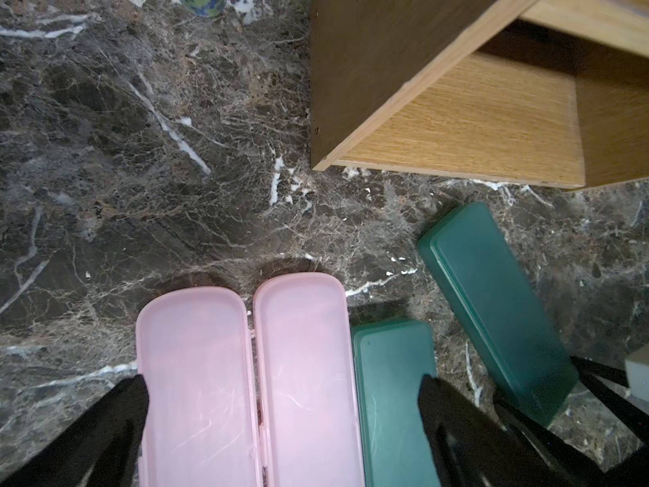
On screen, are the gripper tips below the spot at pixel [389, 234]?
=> yes
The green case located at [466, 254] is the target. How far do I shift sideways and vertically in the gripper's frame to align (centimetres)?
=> 15.9 centimetres right, 3.5 centimetres down
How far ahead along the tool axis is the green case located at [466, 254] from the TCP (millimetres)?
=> 148 millimetres
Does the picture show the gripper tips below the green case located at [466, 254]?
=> yes
